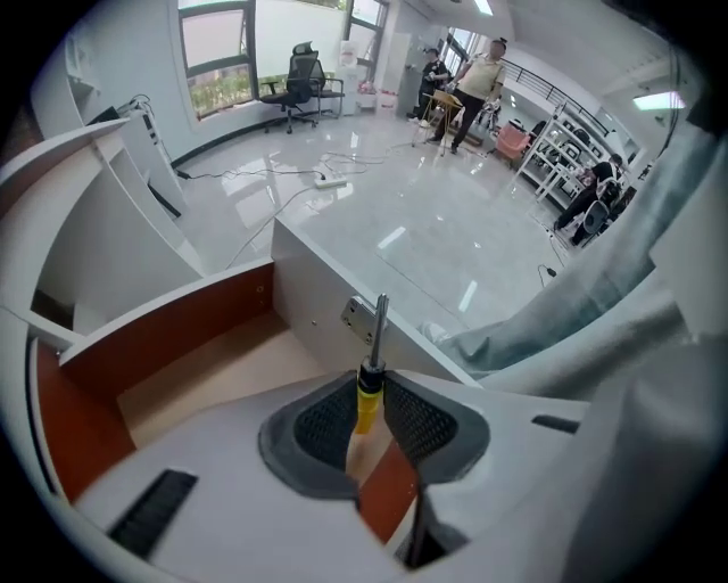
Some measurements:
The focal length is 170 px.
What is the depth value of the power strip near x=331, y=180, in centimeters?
106.1 cm
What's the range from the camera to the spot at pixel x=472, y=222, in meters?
1.155 m
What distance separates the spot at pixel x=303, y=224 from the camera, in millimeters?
865 mm
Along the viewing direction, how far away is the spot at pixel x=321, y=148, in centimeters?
135.9 cm
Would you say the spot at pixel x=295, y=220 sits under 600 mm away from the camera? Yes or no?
no
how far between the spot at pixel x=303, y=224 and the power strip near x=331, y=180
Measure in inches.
18.2 in
